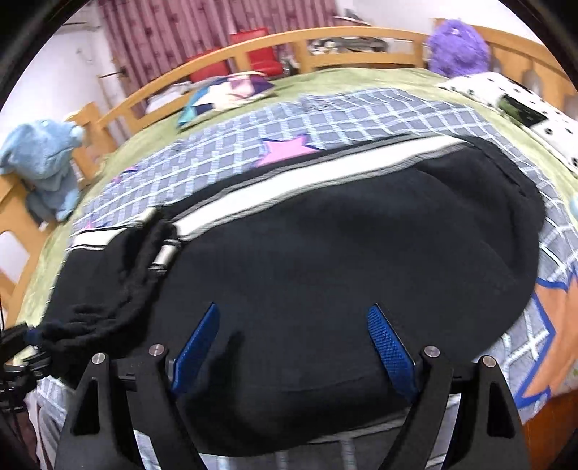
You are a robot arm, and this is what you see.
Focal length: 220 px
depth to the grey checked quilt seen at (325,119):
370 millimeters
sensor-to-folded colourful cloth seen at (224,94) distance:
610 millimeters
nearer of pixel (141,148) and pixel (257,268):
pixel (257,268)
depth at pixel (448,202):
150 millimeters
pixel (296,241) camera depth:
178 millimeters
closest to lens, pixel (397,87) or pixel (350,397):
pixel (350,397)
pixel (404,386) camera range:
63 millimeters
